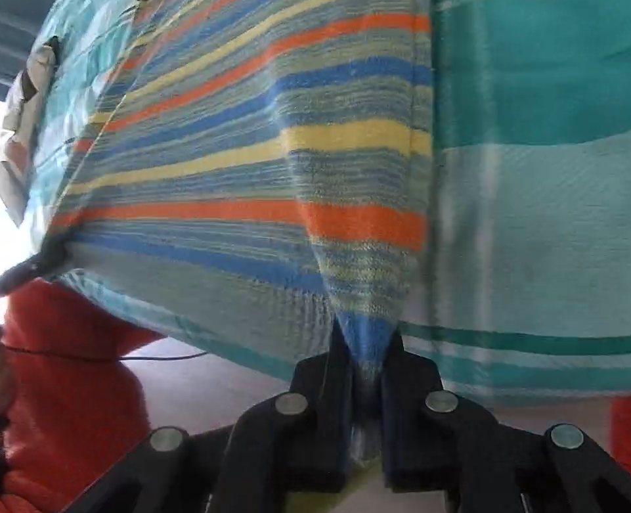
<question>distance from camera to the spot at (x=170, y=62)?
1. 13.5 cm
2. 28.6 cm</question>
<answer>2.</answer>
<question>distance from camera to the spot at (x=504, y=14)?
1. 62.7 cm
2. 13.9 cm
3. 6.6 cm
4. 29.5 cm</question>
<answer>2.</answer>
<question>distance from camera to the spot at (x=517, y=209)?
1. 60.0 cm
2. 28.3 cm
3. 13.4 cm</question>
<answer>3.</answer>
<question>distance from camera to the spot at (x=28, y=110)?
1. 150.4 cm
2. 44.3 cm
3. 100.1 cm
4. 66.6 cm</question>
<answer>4.</answer>
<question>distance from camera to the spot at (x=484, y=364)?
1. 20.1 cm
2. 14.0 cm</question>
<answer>2.</answer>
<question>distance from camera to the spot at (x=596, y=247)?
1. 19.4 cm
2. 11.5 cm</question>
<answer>2.</answer>
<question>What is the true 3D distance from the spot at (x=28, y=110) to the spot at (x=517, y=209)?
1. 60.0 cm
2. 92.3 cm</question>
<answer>2.</answer>
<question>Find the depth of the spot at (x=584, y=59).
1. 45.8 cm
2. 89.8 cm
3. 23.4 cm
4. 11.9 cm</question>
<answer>4.</answer>
